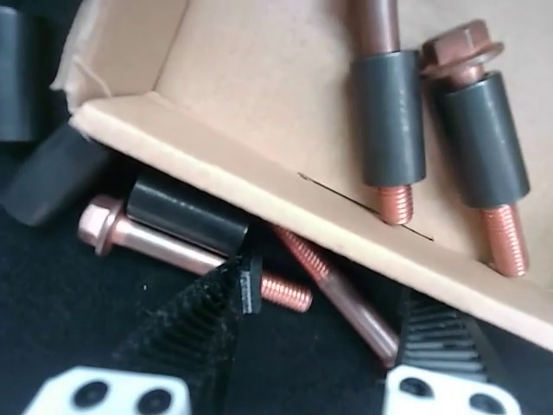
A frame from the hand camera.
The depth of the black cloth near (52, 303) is 135 mm.
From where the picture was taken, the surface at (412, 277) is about 100 mm away.
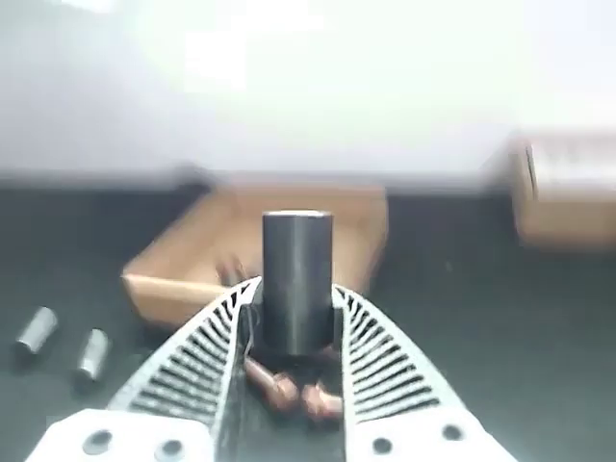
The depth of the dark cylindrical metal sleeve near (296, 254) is 108 mm.
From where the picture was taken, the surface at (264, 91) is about 493 mm away.
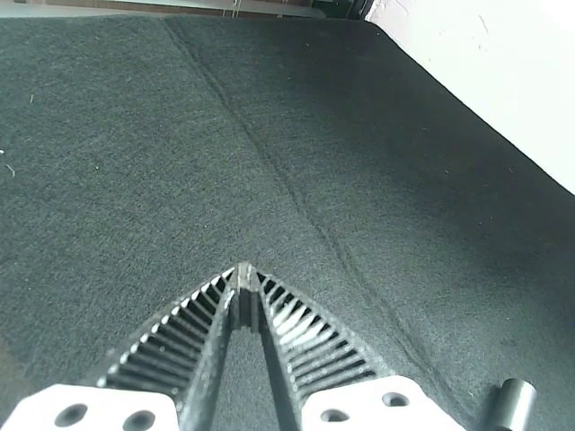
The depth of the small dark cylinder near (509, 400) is 207 mm.
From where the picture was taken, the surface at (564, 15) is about 397 mm away.
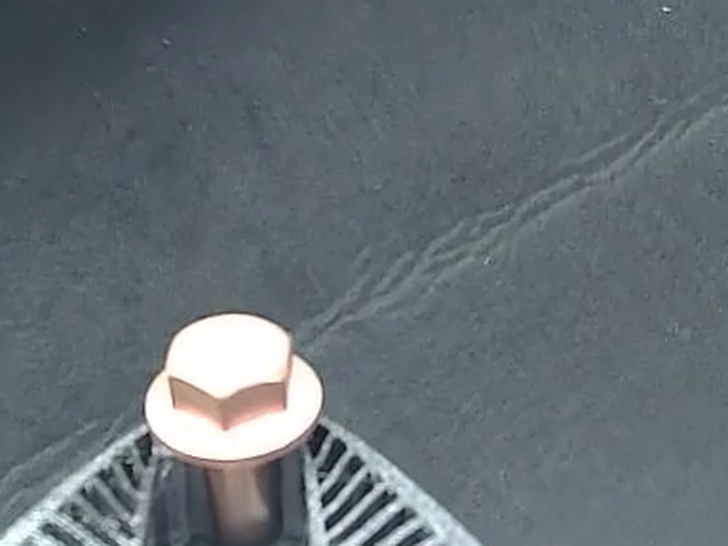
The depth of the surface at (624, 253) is 330 mm.
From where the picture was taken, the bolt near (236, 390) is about 103 mm away.
